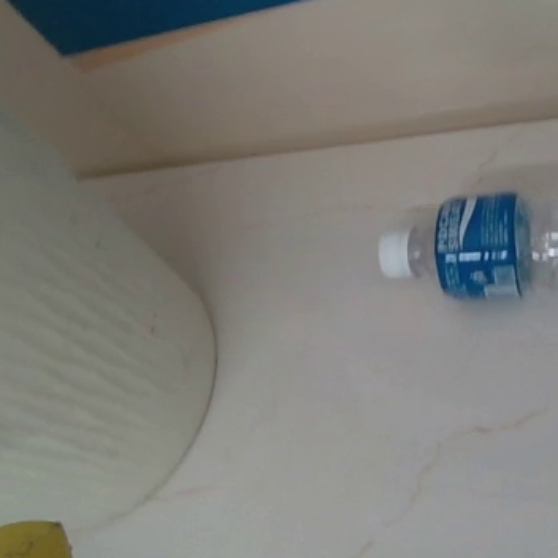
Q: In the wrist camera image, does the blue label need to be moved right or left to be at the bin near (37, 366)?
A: Left
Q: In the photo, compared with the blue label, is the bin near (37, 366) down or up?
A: Down
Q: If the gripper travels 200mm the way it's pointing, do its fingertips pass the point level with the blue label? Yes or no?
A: No
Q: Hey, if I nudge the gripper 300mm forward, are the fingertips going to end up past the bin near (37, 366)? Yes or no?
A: Yes
